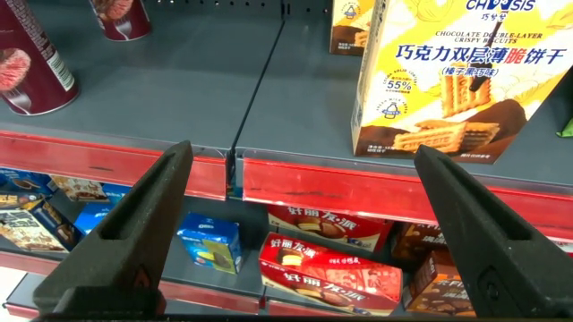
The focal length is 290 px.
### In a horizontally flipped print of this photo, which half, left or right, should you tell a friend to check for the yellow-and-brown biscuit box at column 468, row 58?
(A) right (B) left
(B) left

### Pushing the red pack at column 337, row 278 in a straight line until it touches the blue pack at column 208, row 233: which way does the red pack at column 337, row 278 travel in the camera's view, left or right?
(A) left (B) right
(A) left

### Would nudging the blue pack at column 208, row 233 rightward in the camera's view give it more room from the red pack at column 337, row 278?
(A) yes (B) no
(B) no

